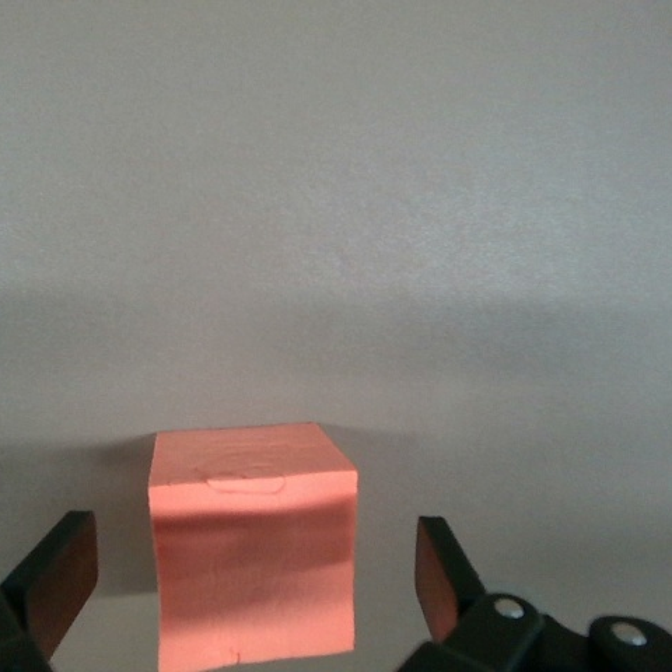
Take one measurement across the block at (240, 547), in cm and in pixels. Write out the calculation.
Actual span: about 5.7 cm
Opposite edges: (155, 552), (353, 541)
Span in the image = sqrt((353 - 155)^2 + (552 - 541)^2) = 198 px
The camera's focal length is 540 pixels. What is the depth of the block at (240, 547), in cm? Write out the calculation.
Depth = focal length * actual span / span in the image = 540 * 5.7 / 198 = 15.5 cm
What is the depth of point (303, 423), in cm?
21.2
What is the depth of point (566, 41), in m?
0.214
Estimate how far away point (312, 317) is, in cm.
20.8
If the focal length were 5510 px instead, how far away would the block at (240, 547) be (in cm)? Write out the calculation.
Depth = focal length * actual span / span in the image = 5510 * 5.7 / 198 = 158.6 cm
